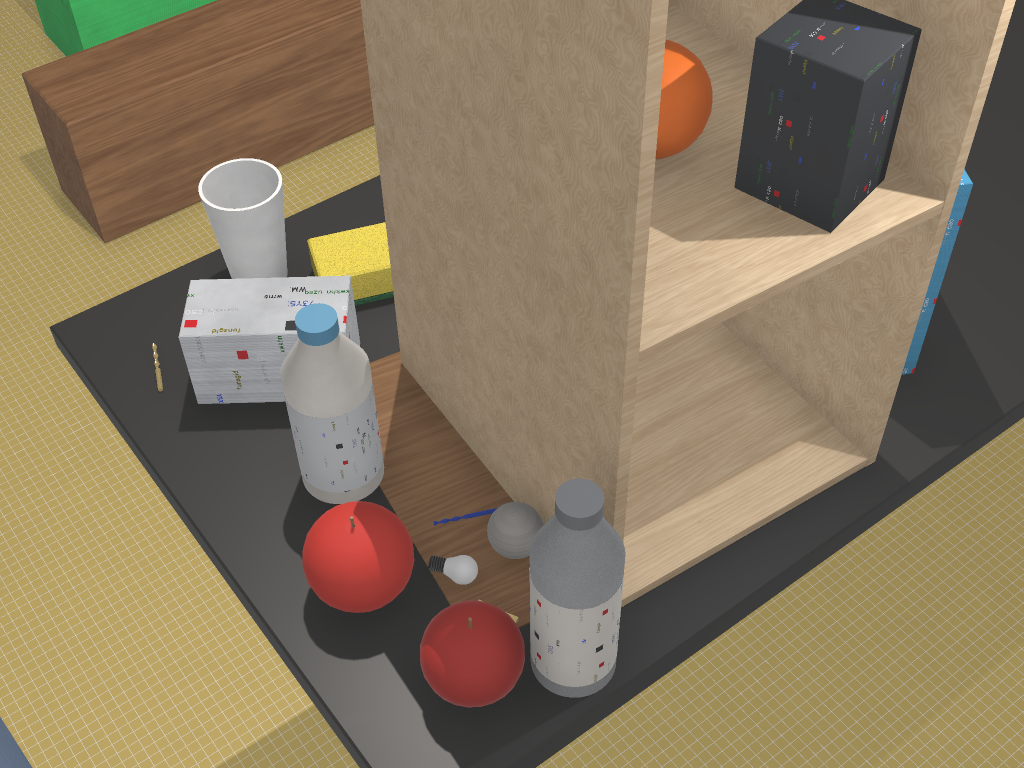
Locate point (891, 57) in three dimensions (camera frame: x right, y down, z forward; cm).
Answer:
(22.0, -18.9, 74.7)

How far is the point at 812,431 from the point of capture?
1.05 metres

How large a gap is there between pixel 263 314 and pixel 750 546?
42.8cm

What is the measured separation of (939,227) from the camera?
2.790 feet

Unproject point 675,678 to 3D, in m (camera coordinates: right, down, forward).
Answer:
(0.227, 0.409, 1.790)

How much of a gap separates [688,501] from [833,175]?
1.026 ft

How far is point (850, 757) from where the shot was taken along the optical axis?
1.71 m

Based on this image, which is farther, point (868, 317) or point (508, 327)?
point (868, 317)

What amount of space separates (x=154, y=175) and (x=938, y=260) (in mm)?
1737

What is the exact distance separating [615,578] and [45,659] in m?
1.27

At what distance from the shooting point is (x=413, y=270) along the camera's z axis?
3.257 feet

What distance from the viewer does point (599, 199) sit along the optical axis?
69.0cm

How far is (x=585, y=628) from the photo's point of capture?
0.83m

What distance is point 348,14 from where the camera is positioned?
245.1 centimetres

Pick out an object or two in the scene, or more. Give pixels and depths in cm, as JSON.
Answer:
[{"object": "cup", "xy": [249, 227], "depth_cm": 111.4}, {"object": "bottle", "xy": [575, 593], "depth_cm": 80.5}]

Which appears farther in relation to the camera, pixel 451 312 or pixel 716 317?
pixel 451 312

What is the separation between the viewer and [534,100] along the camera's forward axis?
707mm

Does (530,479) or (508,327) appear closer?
(508,327)
